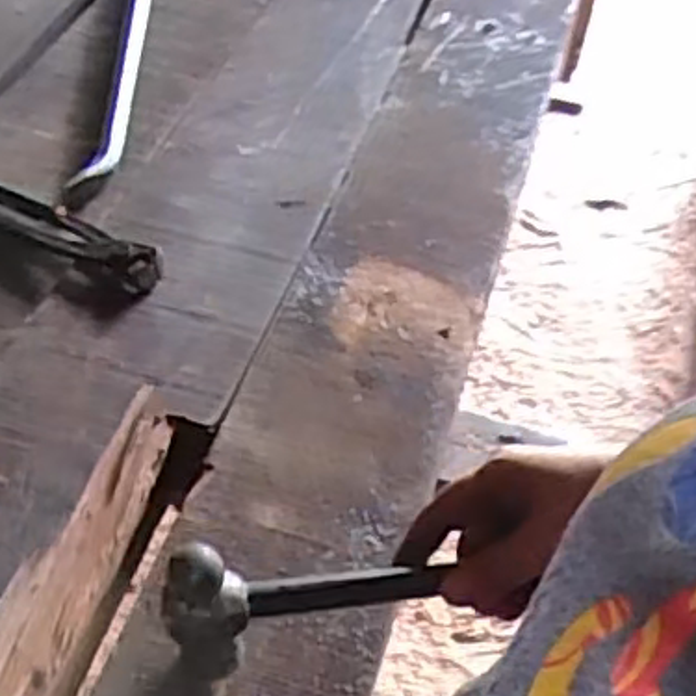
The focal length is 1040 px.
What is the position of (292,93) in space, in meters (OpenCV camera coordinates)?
(-0.048, -0.213, 0.911)

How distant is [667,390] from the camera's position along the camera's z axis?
1.91 metres

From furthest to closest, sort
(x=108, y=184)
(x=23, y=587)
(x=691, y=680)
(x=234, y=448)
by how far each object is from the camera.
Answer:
(x=108, y=184) > (x=234, y=448) > (x=23, y=587) > (x=691, y=680)

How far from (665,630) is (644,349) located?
5.893 ft

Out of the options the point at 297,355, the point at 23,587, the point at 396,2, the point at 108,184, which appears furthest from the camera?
the point at 396,2

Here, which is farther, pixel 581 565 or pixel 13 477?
pixel 13 477

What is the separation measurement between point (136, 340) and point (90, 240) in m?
0.10

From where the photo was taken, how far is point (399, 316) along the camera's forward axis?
0.72 metres

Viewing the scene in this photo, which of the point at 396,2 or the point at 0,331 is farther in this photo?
the point at 396,2

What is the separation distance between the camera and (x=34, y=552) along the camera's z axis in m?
0.55

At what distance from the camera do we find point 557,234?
2186 mm

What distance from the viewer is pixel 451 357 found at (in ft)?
2.29

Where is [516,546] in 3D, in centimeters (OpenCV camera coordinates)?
(7.6, 8.9, 46.5)

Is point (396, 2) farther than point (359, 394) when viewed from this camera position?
Yes

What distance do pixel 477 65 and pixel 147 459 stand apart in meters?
0.56

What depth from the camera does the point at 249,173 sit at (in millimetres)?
817

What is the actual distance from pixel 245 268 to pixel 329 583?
0.31 metres

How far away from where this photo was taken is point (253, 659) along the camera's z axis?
0.52 m

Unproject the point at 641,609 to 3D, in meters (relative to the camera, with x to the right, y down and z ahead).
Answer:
(0.072, 0.064, 0.255)

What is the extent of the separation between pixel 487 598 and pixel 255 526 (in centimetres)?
16.1

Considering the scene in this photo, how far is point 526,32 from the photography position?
1056mm

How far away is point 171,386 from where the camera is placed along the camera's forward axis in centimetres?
64.8

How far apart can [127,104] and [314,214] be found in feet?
0.63
